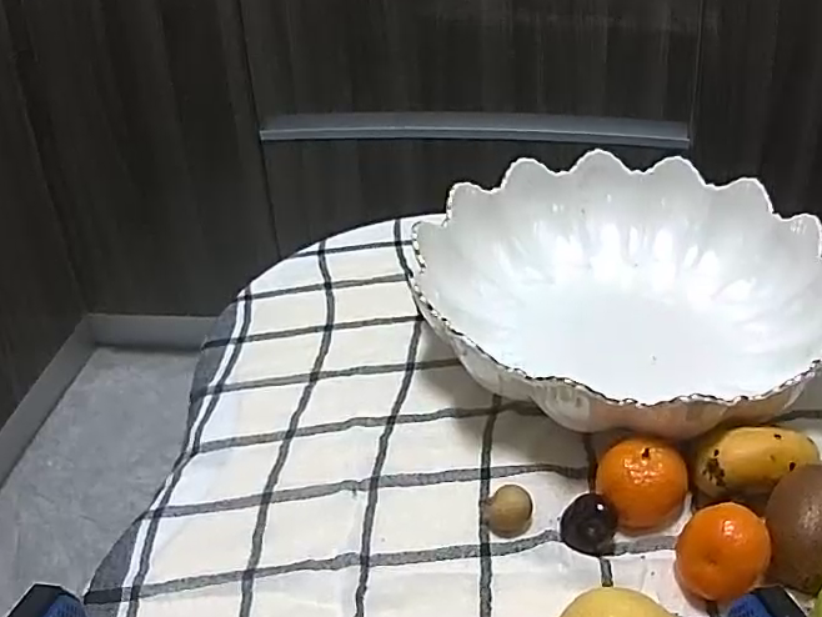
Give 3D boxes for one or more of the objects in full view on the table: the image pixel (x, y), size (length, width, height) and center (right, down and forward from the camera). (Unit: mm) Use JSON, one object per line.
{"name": "dark purple fruit", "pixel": [589, 525], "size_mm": [24, 20, 20], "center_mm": [89, 108, 364]}

